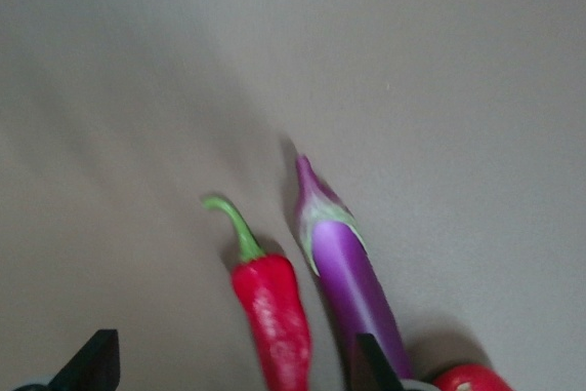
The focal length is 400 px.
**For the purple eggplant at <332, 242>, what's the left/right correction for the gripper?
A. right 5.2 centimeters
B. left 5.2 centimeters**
A

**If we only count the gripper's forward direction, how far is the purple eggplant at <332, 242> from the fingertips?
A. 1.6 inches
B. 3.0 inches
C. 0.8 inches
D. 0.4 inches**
B

